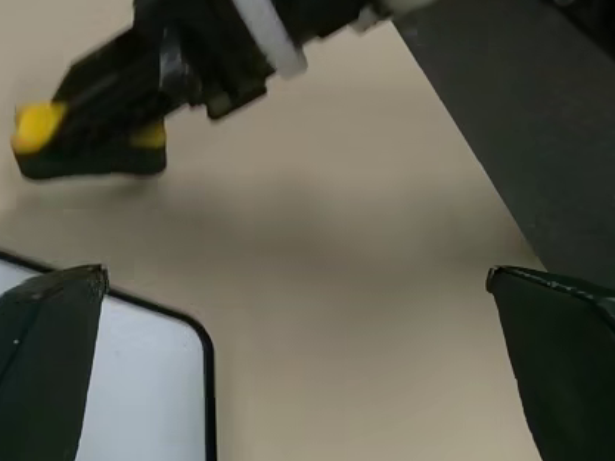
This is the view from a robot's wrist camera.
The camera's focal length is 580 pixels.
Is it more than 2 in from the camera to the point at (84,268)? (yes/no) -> Yes.
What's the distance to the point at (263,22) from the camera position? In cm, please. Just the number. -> 21.1
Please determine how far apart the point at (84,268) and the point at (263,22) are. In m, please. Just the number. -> 0.143
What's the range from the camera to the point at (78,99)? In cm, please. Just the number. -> 22.8
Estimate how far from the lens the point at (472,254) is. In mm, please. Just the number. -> 283
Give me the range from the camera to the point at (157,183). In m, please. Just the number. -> 0.290
